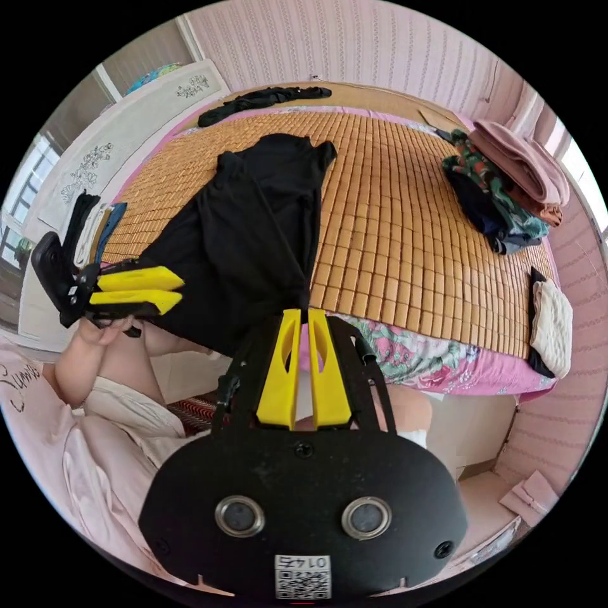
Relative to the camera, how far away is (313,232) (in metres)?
0.28

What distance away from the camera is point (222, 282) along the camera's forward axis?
29.0cm

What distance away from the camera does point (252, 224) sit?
30.2cm

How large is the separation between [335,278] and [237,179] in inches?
13.30

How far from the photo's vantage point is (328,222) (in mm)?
300

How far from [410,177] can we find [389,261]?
26.2 centimetres

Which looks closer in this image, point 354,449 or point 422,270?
point 354,449

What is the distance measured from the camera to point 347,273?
0.903 feet

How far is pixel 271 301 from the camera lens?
0.28 m

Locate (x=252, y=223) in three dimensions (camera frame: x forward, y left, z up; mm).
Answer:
(303, 102, 163)

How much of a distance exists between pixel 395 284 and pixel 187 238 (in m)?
0.42

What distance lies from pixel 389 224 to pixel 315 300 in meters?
0.20

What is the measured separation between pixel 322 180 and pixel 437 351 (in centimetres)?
39.1

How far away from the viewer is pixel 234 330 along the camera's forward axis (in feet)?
0.93

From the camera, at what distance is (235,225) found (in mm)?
308

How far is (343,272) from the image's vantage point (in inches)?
10.99

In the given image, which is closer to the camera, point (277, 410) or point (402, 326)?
point (277, 410)

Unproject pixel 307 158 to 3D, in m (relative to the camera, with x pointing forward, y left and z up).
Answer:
(0.331, -0.003, 0.363)

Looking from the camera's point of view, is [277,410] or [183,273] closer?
[277,410]

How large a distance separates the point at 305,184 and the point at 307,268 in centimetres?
19.0

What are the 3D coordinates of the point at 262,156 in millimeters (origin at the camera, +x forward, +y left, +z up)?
(346, 112, 394)
